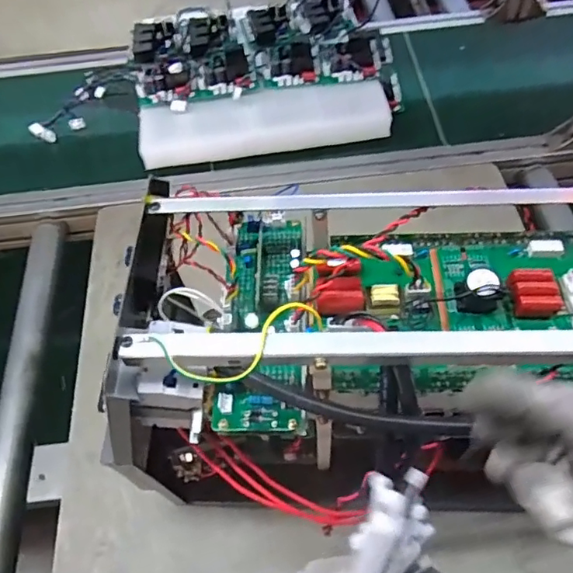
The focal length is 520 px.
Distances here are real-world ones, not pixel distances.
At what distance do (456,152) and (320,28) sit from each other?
1.004 ft

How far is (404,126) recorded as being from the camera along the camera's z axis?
33.55 inches

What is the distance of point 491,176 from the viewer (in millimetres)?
770

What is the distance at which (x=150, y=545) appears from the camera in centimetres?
53.7

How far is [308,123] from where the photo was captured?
0.77 meters

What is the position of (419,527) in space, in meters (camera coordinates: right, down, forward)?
(0.070, 0.127, 0.277)

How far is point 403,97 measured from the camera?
34.08 inches

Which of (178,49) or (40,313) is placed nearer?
(40,313)

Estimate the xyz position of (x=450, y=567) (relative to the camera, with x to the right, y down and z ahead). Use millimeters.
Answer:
(159, 273, 508)

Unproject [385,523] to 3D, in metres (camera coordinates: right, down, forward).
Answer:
(0.048, 0.115, 0.254)

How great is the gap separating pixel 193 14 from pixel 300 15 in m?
0.18

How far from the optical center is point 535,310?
36.1 cm

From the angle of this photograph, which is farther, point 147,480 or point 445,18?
point 445,18

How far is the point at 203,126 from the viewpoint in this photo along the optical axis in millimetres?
774

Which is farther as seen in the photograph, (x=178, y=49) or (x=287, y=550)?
(x=178, y=49)

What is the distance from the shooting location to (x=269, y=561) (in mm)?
547

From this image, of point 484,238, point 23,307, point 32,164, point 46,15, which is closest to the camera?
point 484,238

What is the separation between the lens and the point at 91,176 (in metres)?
0.88

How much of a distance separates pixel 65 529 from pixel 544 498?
505mm

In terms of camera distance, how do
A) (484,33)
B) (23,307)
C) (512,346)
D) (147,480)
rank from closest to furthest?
1. (512,346)
2. (147,480)
3. (23,307)
4. (484,33)

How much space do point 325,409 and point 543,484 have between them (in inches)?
5.23

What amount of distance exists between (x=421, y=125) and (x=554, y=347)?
61.1 centimetres

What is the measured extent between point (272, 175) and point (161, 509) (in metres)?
0.51
